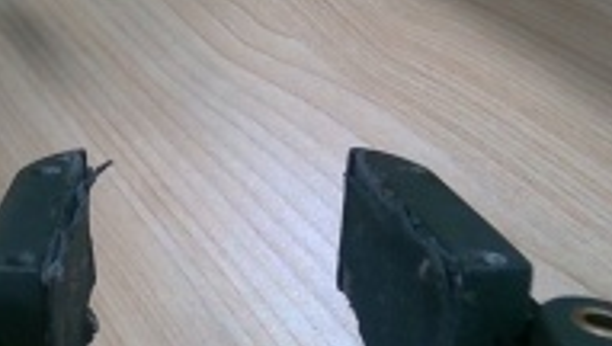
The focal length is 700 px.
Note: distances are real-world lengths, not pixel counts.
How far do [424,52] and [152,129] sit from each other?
90 millimetres

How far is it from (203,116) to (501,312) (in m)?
0.162

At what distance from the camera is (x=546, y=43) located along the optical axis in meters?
0.229

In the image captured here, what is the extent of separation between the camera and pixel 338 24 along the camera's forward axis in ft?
0.803

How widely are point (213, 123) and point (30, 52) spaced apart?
0.087m

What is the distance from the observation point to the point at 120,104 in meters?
0.234

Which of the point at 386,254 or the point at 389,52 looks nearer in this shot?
the point at 386,254

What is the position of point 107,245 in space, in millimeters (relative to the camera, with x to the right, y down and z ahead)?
(-59, 22, 202)

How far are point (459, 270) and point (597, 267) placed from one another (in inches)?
4.83

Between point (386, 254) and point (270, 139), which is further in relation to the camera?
point (270, 139)

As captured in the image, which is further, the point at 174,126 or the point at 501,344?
the point at 174,126

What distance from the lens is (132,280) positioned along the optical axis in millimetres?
194

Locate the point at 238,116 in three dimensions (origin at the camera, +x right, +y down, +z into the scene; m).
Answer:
(-0.022, -0.018, 0.225)

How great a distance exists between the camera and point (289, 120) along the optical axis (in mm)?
223

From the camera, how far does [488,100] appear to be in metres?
0.219

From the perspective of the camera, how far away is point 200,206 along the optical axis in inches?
8.14

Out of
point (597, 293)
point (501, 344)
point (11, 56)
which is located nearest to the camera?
point (501, 344)

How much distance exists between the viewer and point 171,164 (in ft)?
0.711

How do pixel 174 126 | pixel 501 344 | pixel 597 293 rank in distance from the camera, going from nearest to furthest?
pixel 501 344 → pixel 597 293 → pixel 174 126

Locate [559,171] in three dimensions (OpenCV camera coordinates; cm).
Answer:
(6.5, 0.0, 20.3)

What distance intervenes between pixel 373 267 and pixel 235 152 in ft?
0.417

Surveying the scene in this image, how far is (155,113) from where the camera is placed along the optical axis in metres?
0.230

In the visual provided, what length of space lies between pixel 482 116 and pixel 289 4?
8.0 centimetres
